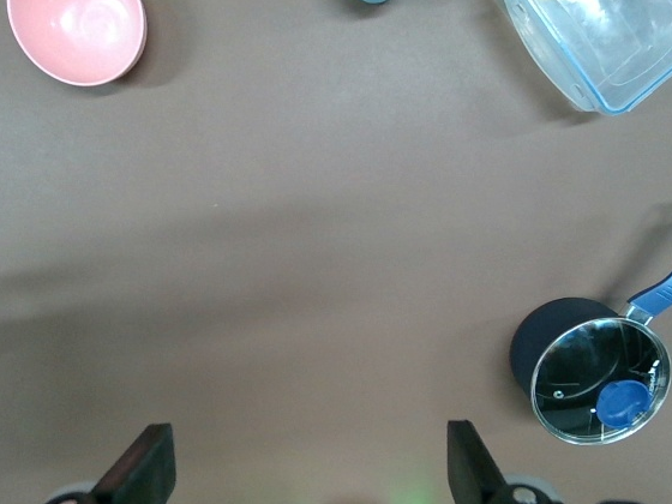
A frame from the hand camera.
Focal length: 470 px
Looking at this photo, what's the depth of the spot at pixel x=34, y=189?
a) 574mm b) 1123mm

a

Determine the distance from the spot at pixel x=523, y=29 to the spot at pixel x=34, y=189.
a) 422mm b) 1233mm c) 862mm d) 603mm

d

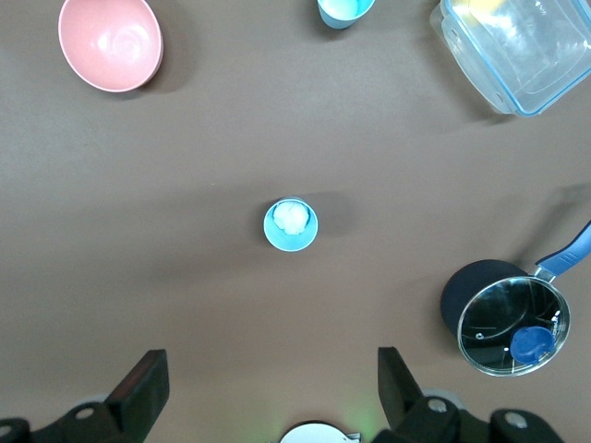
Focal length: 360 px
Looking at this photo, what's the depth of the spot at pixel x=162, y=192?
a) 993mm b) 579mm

b

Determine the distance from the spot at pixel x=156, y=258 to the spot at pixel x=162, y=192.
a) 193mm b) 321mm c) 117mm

c

